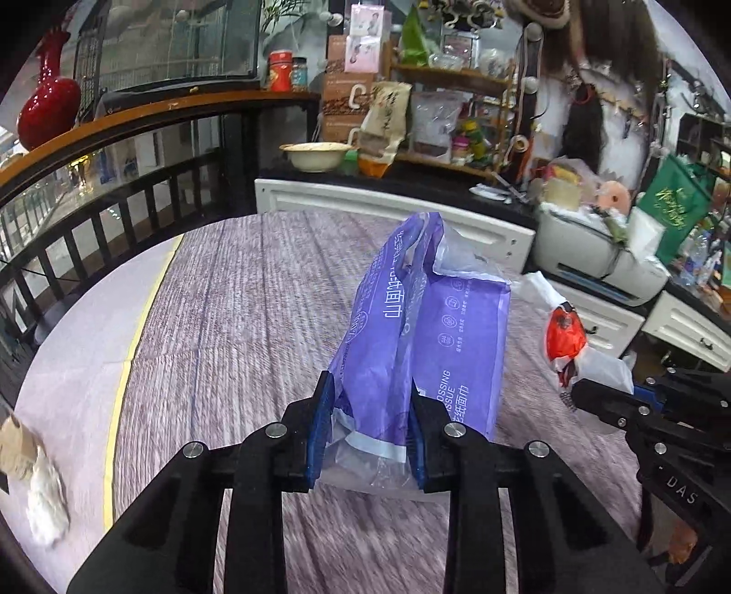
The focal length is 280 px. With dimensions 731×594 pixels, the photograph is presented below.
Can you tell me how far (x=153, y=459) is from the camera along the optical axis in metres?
0.147

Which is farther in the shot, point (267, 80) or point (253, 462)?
point (267, 80)

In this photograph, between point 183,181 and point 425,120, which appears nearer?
point 425,120

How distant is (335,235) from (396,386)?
38.9 cm

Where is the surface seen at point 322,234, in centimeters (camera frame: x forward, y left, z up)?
(45.0, 7.4, 11.9)

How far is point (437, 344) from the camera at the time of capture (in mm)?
151

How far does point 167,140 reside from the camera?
0.860 m

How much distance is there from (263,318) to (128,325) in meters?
0.188

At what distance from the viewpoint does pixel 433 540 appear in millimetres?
131

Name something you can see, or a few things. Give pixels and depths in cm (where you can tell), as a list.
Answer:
- empty purple tissue wrapper [410, 329]
- black railing [114, 219]
- round purple-striped table [237, 310]: 29.3 cm
- printer [599, 256]: 46.5 cm
- white cabinet [393, 206]: 63.8 cm

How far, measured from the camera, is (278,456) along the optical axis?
0.068 m

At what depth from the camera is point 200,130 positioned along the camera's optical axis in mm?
990

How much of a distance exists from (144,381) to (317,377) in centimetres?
17.7

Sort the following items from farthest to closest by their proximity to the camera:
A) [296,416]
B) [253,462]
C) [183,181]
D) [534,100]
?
[183,181] → [534,100] → [296,416] → [253,462]

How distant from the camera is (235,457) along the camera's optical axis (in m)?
0.068

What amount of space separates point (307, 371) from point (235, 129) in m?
1.297

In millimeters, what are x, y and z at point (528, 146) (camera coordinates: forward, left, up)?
(686, -520, 517)

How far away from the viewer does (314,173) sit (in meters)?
0.689
